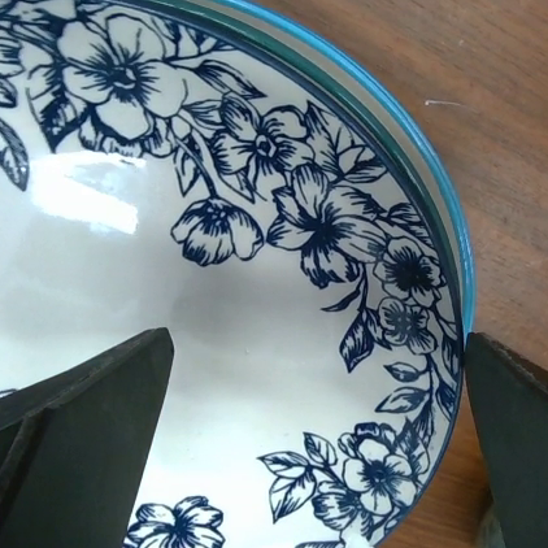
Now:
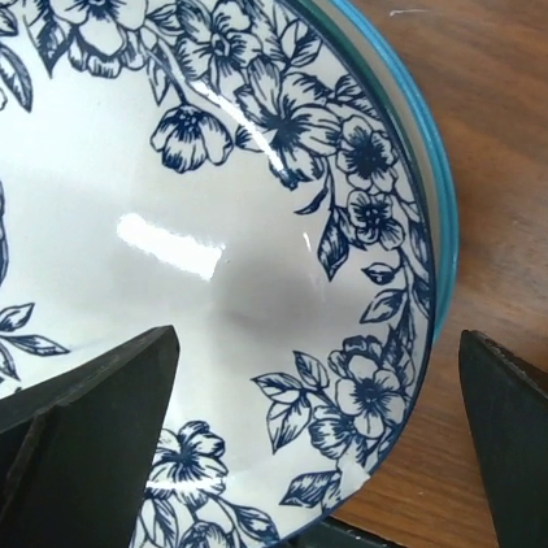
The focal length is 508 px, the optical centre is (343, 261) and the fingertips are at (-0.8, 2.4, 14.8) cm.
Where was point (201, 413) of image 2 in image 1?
[201, 488]
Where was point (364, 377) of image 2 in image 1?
[374, 459]
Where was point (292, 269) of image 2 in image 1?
[309, 358]
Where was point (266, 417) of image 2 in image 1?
[269, 490]
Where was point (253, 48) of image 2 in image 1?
[304, 156]
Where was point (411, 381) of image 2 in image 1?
[424, 470]
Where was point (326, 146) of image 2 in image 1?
[366, 254]
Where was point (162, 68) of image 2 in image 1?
[193, 158]
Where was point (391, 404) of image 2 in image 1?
[401, 487]
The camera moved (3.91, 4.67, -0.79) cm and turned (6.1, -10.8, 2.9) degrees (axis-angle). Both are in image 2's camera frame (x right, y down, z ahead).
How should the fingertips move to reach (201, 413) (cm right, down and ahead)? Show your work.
In image 1: (201, 488)
Lens distortion: small
Corrected for the turn = (201, 488) rotated by (-6.1, 10.8, -2.9) degrees = (308, 552)
Disparity in y = 552 - 413 = 139 px
Pixels from centre = 552 - 261 = 291 px
Depth = (focal length * move down - pixels from centre * move ahead) / disparity = (508 * 4.67 - 291 * (-0.79)) / 139 = (2372.36 - (-229.89)) / 139 = 2602.25 / 139 = 18.7 cm
Right of the camera = (x - centre x) * depth / focal length = (201 - 343) * 18.7 / 508 = -5.2 cm
Down from the camera = (y - centre y) * depth / focal length = (413 - 261) * 18.7 / 508 = 5.6 cm
From the fingertips = (right, down, depth) - fingertips = (-5.2, 5.6, 18.7) - (-0.8, 2.4, 14.8) = (-4.4, 3.2, 3.9) cm
Between the fingers? no
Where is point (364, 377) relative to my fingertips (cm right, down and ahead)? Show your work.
In image 1: (374, 459)
Lens distortion: small
Corrected for the turn = (374, 459) rotated by (-6.1, 10.8, -2.9) degrees = (489, 528)
Disparity in y = 528 - 377 = 151 px
Pixels from centre = 528 - 261 = 267 px
Depth = (focal length * move down - pixels from centre * move ahead) / disparity = (508 * 4.67 - 267 * (-0.79)) / 151 = (2372.36 - (-210.93)) / 151 = 2583.29 / 151 = 17.1 cm
Right of the camera = (x - centre x) * depth / focal length = (364 - 343) * 17.1 / 508 = 0.7 cm
Down from the camera = (y - centre y) * depth / focal length = (377 - 261) * 17.1 / 508 = 3.9 cm
From the fingertips = (right, down, depth) - fingertips = (0.7, 3.9, 17.1) - (-0.8, 2.4, 14.8) = (1.5, 1.5, 2.3) cm
Between the fingers? no
